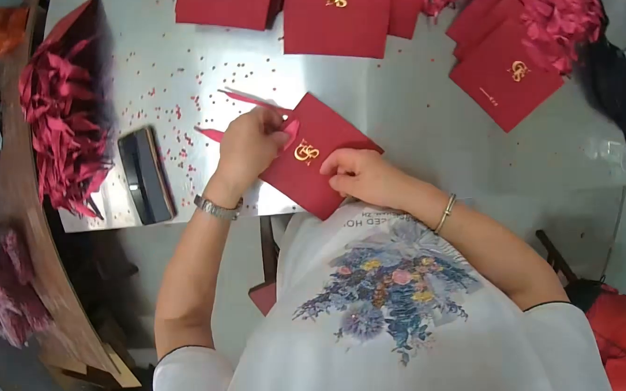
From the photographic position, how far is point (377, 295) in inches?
9.78

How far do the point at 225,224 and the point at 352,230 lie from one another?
154 mm

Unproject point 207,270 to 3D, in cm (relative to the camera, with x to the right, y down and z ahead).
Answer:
(-12.4, 8.3, 30.7)

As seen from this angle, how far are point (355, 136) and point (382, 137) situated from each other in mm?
593

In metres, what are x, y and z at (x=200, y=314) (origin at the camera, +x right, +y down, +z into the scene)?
(-0.133, 0.133, 0.291)

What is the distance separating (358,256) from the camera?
0.989 ft

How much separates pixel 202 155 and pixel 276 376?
1.124 ft

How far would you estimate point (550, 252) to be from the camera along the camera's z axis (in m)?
1.12

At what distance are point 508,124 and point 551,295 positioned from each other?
28.4cm

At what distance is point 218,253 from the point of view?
0.32 metres

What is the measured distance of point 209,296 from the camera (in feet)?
1.04

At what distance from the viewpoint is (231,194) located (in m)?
0.32

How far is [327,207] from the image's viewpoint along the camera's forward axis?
0.42 meters

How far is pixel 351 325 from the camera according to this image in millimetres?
219

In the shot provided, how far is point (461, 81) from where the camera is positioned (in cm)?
36.9

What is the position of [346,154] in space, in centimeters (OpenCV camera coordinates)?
(4.3, -5.4, 37.4)
